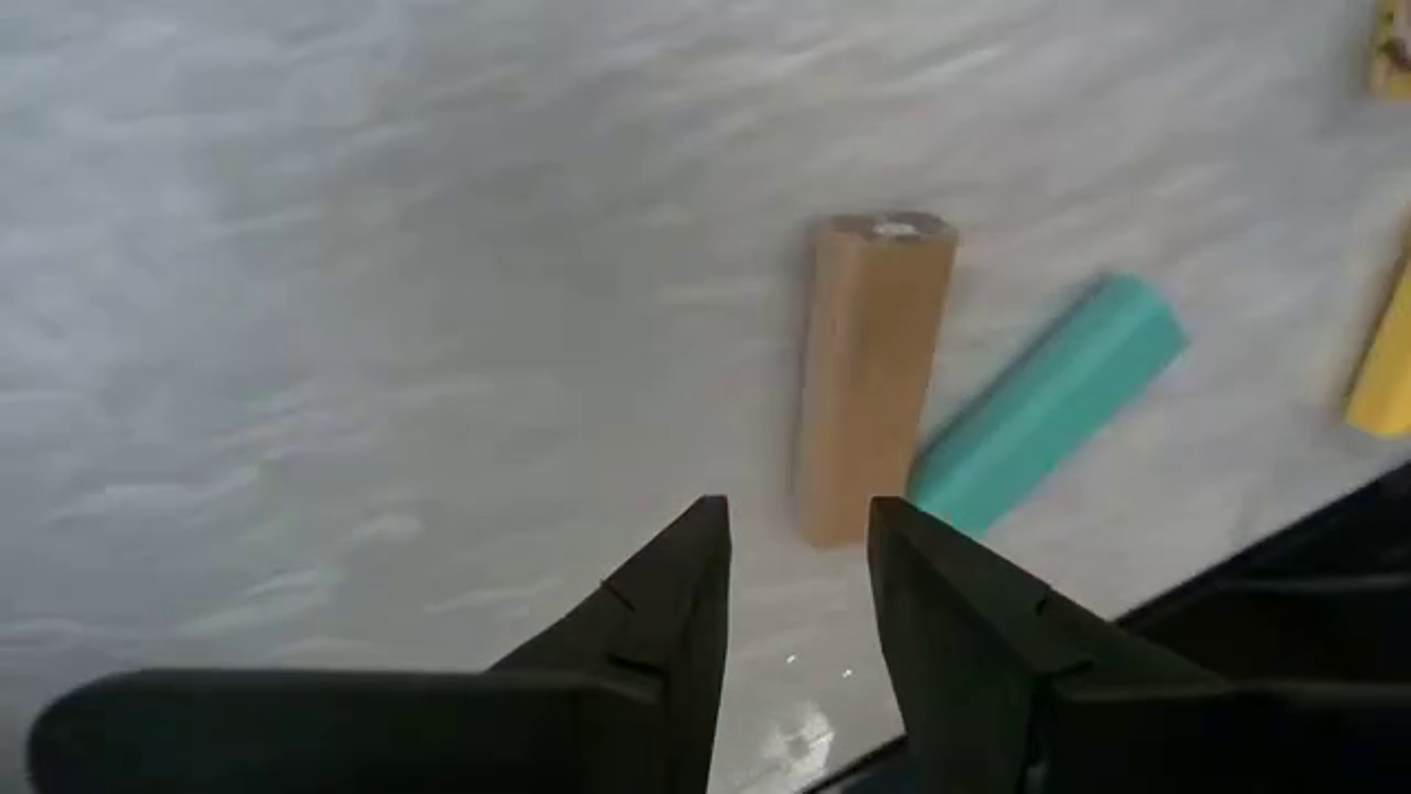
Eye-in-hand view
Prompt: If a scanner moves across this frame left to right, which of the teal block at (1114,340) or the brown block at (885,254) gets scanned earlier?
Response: The brown block.

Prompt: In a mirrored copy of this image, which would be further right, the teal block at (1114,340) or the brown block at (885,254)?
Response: The brown block.

